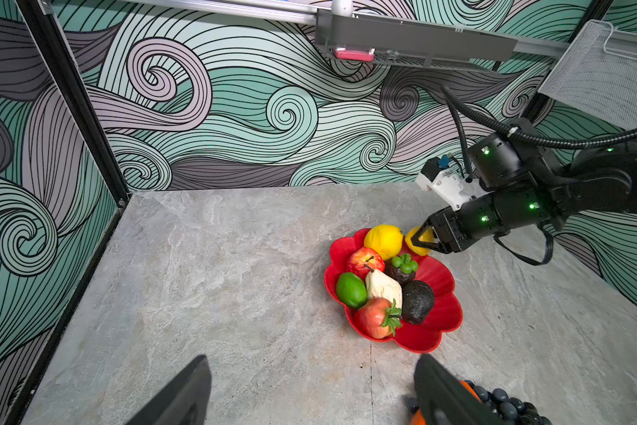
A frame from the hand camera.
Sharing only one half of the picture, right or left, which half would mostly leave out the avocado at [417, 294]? left
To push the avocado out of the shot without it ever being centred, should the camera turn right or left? left
